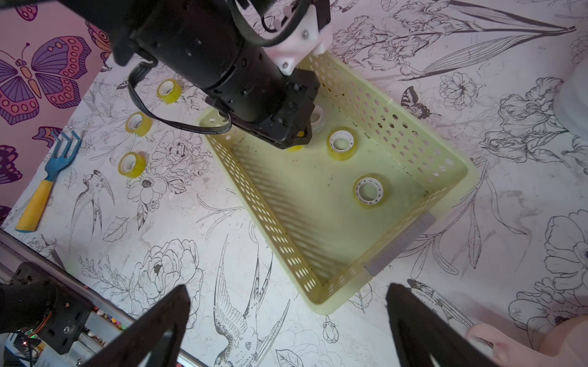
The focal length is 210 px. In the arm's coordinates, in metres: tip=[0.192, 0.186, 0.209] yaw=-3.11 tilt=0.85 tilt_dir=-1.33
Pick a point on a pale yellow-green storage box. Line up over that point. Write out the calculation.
Pale yellow-green storage box: at (333, 240)
Spot straight below the gripper: (324, 277)
Error right in the image ≈ 0.015 m
Error up in the image ≈ 0.046 m
Image right, in the arm's axes = (cos(yaw), sin(yaw)) = (cos(-3.11), sin(-3.11)) = (-1.000, -0.032)
Image up, in the arm's axes = (-sin(yaw), cos(yaw)) = (0.032, -1.000)
Move = error right * image right + error up * image up = 0.015 * (-1.000, -0.032) + 0.046 * (0.032, -1.000) = (-0.014, -0.046) m
New position = tip + move = (0.192, 0.186) + (-0.014, -0.046) = (0.178, 0.140) m
Distance to move = sqrt((-0.014)^2 + (-0.046)^2) = 0.048 m
Lined up before moving (within 0.02 m)? 0.048 >= 0.02, so no
